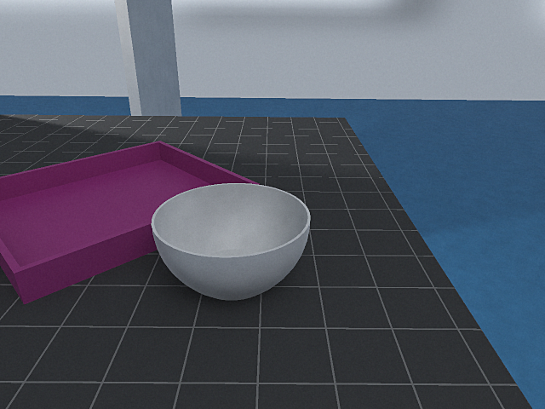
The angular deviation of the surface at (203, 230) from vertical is 32 degrees.
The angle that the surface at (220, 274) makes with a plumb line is 9 degrees.
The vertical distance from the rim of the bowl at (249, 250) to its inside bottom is 5.7 centimeters.
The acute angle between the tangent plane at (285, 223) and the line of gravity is 21 degrees.
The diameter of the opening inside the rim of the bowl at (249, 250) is 12.3 centimeters.
